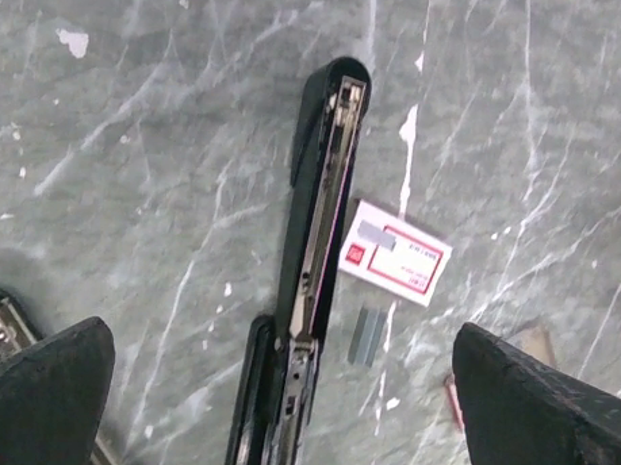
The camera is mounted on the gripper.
Is pixel x=359, y=265 or pixel x=53, y=92 the nearer one?

Pixel x=53, y=92

What depth does the camera see pixel x=153, y=402 at?

29 centimetres

Estimate the distance that separates pixel x=237, y=161 and pixel x=359, y=265.

9 centimetres

In terms of distance to the camera, which is greater: pixel x=237, y=161 or pixel x=526, y=422?

Pixel x=237, y=161

Pixel x=485, y=273 is how far from the camera?

37 centimetres

